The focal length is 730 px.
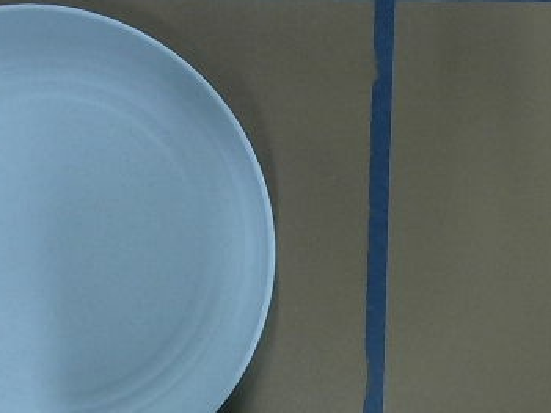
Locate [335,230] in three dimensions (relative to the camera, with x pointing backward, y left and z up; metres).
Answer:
(-0.361, -0.030, -0.012)

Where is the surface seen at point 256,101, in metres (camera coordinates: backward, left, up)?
(-0.362, 0.009, 0.052)

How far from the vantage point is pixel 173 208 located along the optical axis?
0.360 meters

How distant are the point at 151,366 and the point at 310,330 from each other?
0.080 meters

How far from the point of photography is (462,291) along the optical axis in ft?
1.171

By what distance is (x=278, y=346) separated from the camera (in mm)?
364

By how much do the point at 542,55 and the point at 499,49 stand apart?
21 millimetres

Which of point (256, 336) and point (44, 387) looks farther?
point (44, 387)

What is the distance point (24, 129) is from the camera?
363 mm

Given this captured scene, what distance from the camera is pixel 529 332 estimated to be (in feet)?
1.165

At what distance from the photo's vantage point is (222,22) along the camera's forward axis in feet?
1.188

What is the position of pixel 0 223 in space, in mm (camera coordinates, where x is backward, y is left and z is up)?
(-365, 135, -9)

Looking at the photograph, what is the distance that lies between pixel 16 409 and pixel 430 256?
21.8 cm

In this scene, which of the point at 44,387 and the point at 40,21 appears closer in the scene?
the point at 40,21

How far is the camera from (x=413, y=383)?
359mm

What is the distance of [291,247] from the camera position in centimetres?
36.2

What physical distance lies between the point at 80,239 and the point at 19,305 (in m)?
0.045

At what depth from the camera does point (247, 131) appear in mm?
363

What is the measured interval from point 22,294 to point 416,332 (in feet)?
0.645

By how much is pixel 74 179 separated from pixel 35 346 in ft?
0.279
